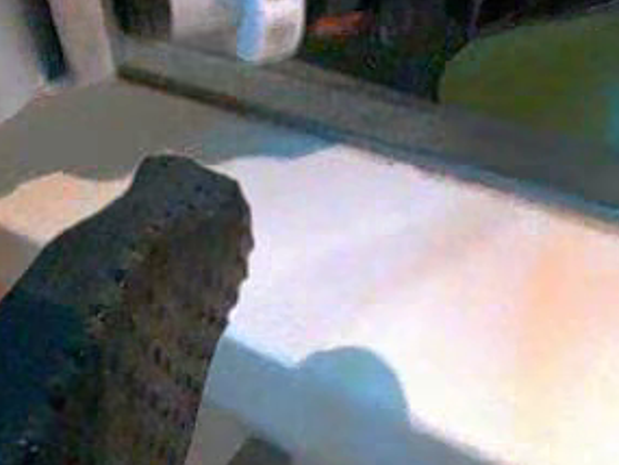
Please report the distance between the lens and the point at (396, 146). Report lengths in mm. Around 236 millimetres
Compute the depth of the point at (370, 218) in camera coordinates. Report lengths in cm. Around 22.1 centimetres
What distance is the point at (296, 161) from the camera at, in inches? Around 9.6 inches
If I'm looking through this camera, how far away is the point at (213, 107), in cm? Around 27.1 centimetres
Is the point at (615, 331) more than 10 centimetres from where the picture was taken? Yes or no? Yes
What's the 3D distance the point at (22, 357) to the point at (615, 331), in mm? Around 140 millimetres
